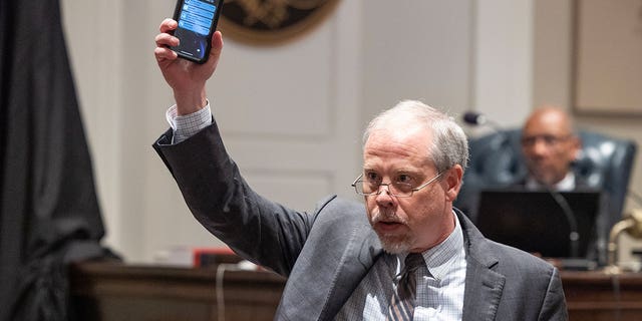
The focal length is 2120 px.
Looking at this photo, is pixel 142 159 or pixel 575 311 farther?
pixel 142 159

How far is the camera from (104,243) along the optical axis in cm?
1008

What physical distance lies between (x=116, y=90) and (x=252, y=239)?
6.12m

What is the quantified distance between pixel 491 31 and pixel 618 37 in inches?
34.0

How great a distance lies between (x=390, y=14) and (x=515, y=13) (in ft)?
2.31

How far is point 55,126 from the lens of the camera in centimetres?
807

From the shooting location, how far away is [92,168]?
8.37 m

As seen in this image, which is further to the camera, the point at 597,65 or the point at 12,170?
the point at 597,65

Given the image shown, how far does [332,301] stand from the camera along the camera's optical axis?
448 cm

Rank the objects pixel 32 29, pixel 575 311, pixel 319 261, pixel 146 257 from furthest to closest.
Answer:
1. pixel 146 257
2. pixel 32 29
3. pixel 575 311
4. pixel 319 261

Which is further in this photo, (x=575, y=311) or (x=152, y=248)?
(x=152, y=248)

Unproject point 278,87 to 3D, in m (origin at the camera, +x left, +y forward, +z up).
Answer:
(0.22, 11.09, 0.38)

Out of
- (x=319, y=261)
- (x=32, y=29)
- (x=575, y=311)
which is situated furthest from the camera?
(x=32, y=29)

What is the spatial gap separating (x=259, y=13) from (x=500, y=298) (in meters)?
6.66

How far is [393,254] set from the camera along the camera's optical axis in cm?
465

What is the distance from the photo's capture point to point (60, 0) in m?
9.09

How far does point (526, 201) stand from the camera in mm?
7600

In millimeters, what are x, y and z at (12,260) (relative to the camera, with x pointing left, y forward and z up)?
(1114, 7670, -361)

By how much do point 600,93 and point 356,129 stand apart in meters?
1.52

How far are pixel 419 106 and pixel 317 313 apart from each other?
0.51 metres

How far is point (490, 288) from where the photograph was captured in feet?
14.6

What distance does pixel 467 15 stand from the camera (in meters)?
11.5

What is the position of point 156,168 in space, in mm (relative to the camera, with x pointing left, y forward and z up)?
(831, 10760, -38)
